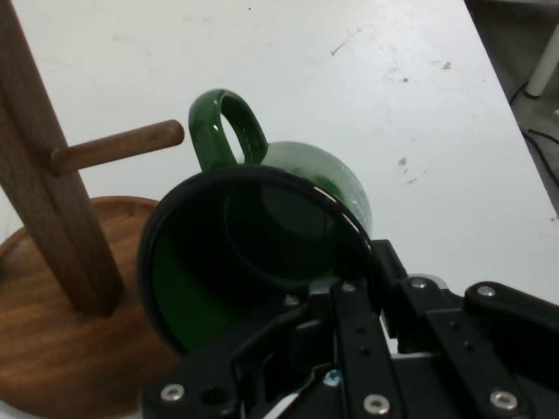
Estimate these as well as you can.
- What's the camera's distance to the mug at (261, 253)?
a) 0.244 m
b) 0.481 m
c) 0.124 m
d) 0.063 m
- a)
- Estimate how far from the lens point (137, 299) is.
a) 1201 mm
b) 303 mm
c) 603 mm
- b)
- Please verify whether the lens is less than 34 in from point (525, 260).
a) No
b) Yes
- b)
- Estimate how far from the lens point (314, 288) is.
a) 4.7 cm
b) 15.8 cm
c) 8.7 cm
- b)
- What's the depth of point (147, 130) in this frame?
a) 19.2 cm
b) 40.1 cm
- a)
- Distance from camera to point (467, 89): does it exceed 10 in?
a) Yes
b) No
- a)
